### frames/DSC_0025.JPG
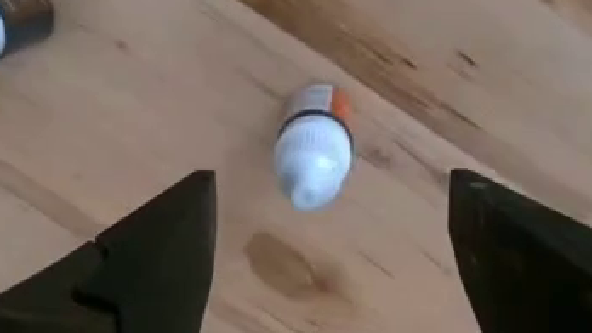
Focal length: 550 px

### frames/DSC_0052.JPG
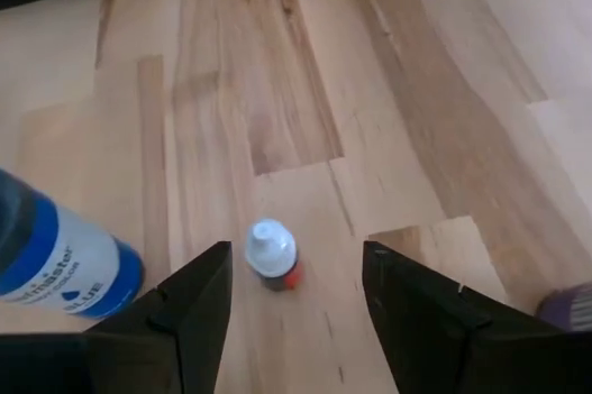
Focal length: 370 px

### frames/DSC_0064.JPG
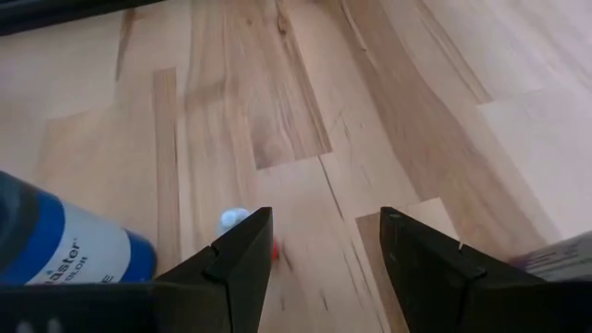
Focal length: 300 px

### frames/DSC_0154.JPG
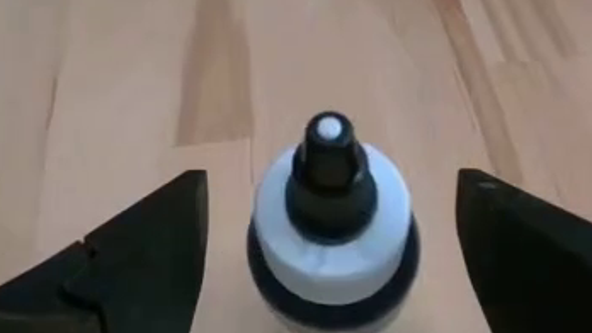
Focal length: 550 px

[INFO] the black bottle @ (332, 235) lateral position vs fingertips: 0.3 cm left
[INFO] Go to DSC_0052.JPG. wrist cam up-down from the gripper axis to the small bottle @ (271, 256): 0.5 cm down
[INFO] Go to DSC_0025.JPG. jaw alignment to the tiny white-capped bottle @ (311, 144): 0.5 cm left, then 0.3 cm up
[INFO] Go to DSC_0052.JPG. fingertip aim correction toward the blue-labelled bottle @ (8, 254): 7.9 cm left, then 0.7 cm up
